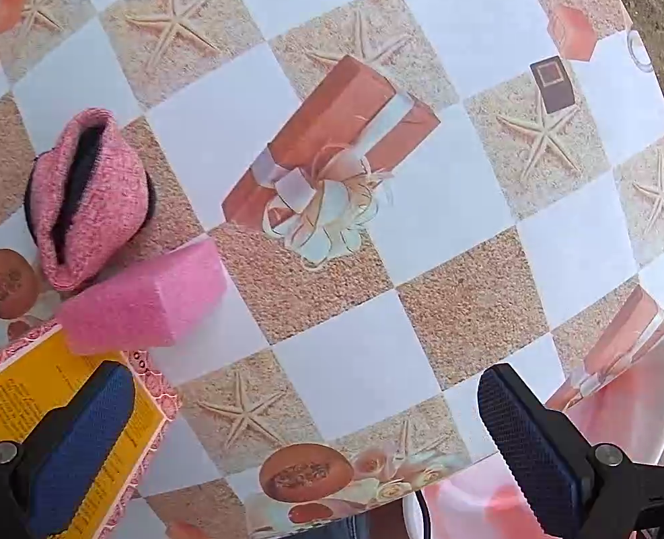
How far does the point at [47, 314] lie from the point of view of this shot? approximately 19.2cm
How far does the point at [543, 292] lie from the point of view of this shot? approximately 19.2cm
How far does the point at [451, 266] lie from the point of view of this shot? approximately 18.9cm
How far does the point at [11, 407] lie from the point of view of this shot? approximately 10.1cm
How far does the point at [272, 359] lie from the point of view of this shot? approximately 20.0cm
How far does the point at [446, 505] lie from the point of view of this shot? approximately 40.5cm
